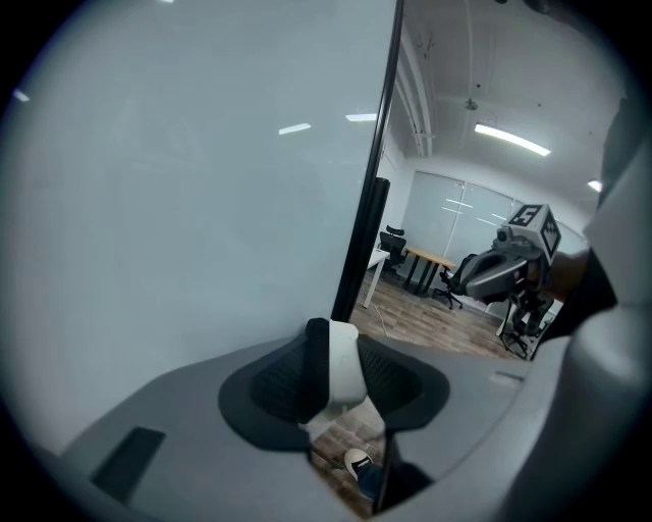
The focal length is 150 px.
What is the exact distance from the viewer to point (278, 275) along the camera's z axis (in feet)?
0.29

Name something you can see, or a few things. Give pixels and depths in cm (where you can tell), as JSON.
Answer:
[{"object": "eraser", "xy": [343, 366], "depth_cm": 8.7}, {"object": "whiteboard", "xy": [182, 205]}]

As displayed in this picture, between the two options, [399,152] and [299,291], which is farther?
[399,152]

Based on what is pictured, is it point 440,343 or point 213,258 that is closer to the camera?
point 213,258

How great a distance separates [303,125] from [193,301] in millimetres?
96

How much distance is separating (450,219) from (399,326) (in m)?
2.43

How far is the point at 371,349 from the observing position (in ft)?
0.27

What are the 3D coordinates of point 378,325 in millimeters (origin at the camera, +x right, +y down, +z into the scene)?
(590, 783, 1684)

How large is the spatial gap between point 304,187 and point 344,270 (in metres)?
0.11

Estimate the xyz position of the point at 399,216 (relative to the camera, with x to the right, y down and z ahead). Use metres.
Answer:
(1.464, -0.878, 2.930)

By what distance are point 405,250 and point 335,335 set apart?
2.96m

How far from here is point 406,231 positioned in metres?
2.98

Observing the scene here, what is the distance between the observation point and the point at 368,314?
6.057 ft

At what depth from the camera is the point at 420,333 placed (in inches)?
64.70

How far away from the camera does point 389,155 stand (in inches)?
86.50

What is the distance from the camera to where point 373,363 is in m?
0.08

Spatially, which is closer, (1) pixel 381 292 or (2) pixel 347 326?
(2) pixel 347 326

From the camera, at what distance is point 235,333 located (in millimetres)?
74
